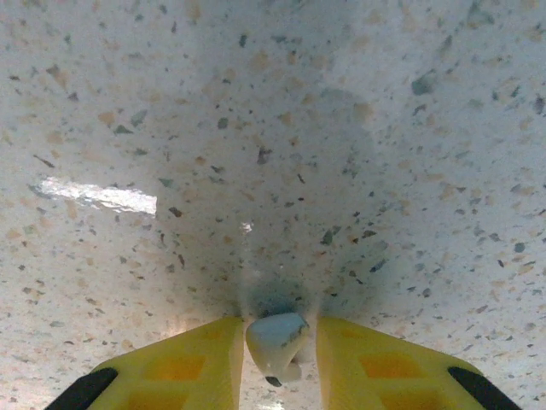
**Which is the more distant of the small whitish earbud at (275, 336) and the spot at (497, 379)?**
the spot at (497, 379)

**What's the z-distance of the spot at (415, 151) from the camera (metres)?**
0.067 metres

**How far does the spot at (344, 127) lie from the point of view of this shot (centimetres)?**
6.4 centimetres

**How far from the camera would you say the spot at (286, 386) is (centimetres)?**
11.1 centimetres

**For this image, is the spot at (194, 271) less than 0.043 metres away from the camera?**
no

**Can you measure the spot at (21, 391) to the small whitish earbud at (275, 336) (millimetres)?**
90 millimetres

